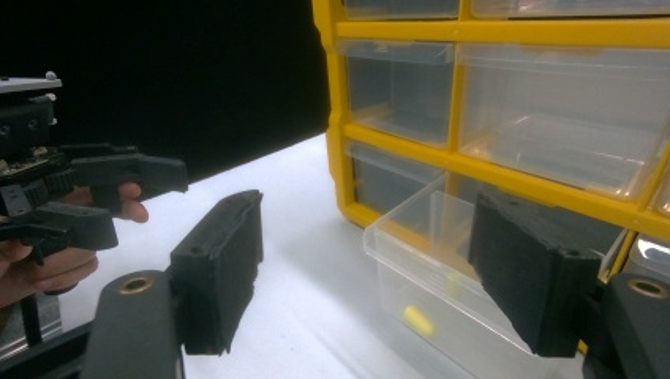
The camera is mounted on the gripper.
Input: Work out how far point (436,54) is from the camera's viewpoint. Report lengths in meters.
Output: It's 0.239 meters away.
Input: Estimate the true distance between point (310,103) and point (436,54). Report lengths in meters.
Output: Around 0.423 meters, point to point.
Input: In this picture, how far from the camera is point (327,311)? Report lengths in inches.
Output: 11.7 inches from the camera.
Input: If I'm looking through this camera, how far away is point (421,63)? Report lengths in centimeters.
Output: Looks like 26.7 centimeters.
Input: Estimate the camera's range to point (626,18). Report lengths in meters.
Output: It's roughly 0.172 meters from the lens.
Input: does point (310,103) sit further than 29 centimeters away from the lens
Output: yes
